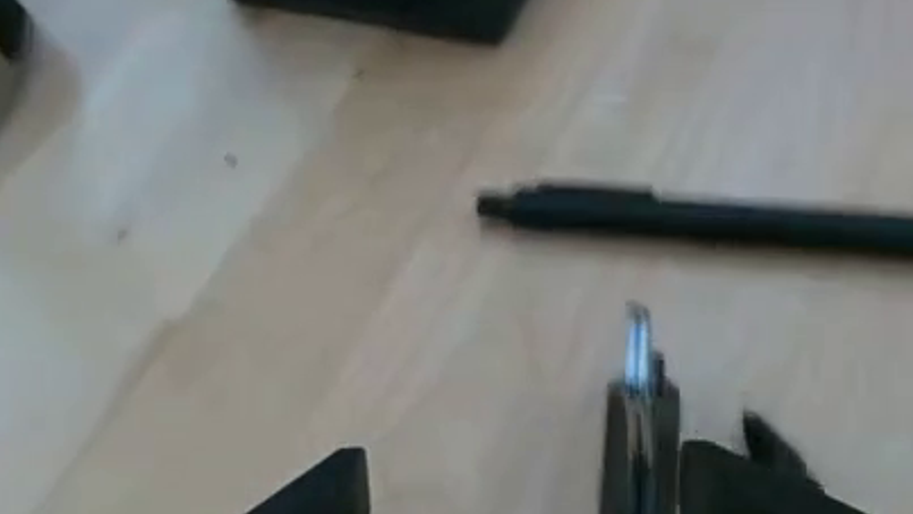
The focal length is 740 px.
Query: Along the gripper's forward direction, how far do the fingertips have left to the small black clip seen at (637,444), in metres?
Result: Roughly 0.034 m.
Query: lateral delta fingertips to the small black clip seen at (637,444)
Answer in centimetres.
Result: Roughly 2.7 cm to the right for the small black clip seen at (637,444).
